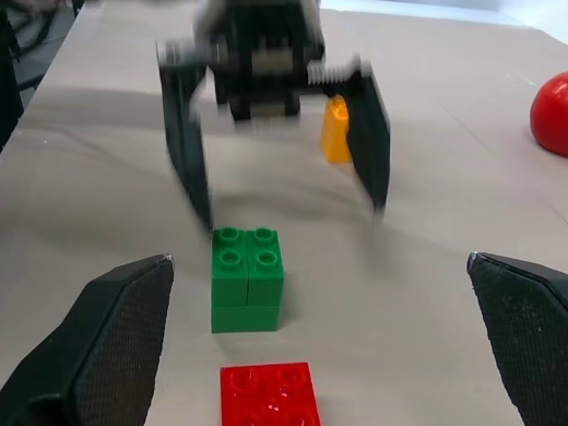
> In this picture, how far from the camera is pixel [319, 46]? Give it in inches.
It's about 8.6 in away.
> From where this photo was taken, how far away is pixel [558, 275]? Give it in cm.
Pixel [558, 275] sits about 7.8 cm away.
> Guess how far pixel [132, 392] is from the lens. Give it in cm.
Roughly 7.3 cm.
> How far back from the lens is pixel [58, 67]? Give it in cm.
Pixel [58, 67] sits about 41.9 cm away.
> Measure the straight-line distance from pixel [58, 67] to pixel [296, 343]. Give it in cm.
Around 36.8 cm, point to point.
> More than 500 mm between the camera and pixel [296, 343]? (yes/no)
No.
